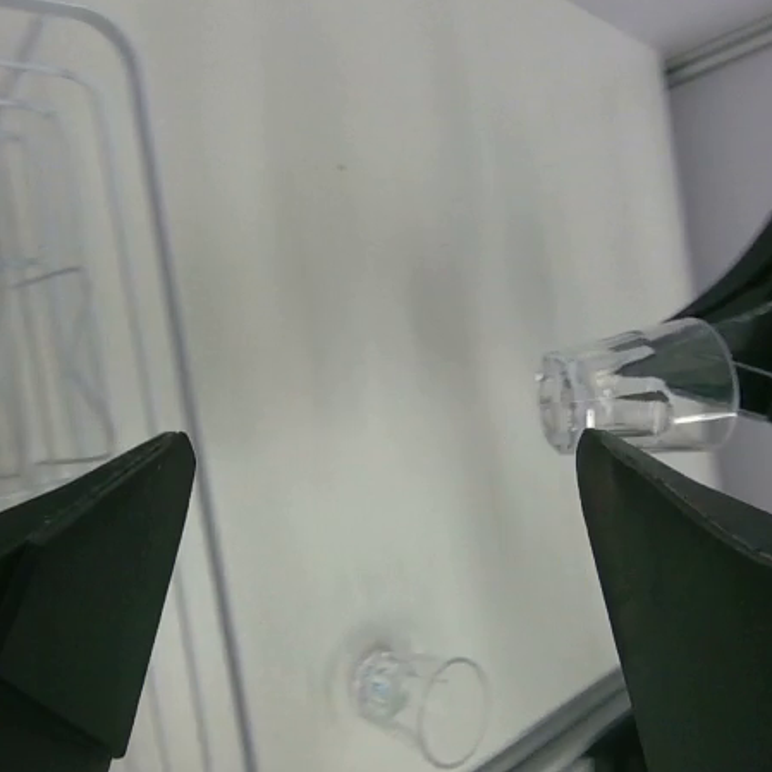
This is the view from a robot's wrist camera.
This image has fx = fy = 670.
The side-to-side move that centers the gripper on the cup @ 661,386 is 0.124 metres right.
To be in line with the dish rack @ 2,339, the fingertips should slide 0.189 metres left.
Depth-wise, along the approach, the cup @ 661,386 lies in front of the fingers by 0.103 metres.
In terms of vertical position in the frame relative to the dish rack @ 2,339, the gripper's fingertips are further down.
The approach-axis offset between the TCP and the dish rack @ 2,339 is 0.139 metres.
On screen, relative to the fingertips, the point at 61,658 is lower.
